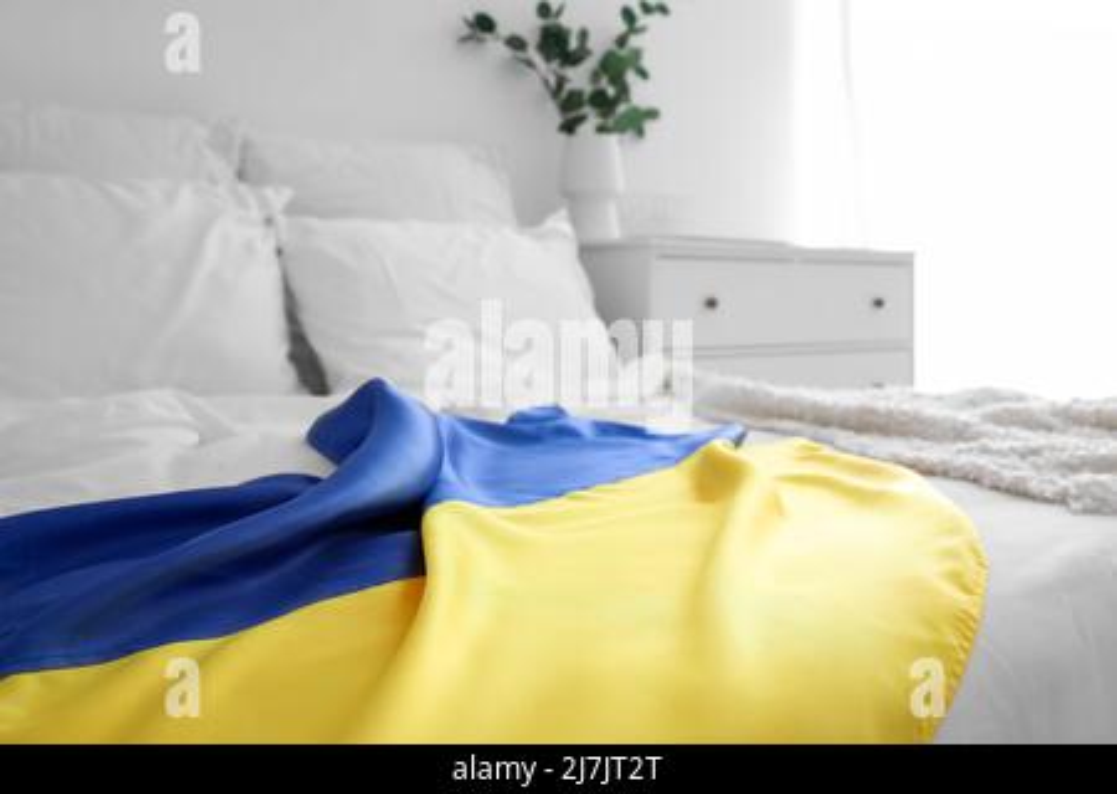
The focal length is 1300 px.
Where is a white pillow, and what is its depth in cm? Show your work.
Pixel: (443, 291)
Edge pixels: (289, 281), (601, 323)
Size in the image = √((601 - 289)² + (323 - 281)²) = 315 px
Real size ≈ 56.5 cm
Depth = focal length · real size / size in the image = 1300 · 56.5 / 315 = 233.2 cm
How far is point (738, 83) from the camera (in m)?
3.62
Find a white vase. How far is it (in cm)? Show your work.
Pixel: (594, 184)
Edge pixels: (589, 132), (596, 239)
Size in the image = √((596 - 589)² + (239 - 132)²) = 107 px
Real size ≈ 25.5 cm
Depth = focal length · real size / size in the image = 1300 · 25.5 / 107 = 309.8 cm
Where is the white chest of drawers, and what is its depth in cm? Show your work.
Pixel: (768, 306)
Edge pixels: (587, 269), (912, 333)
Size in the image = √((912 - 587)² + (333 - 269)²) = 331 px
Real size ≈ 77.3 cm
Depth = focal length · real size / size in the image = 1300 · 77.3 / 331 = 303.6 cm
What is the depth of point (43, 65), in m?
2.65
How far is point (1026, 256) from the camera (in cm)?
338.1
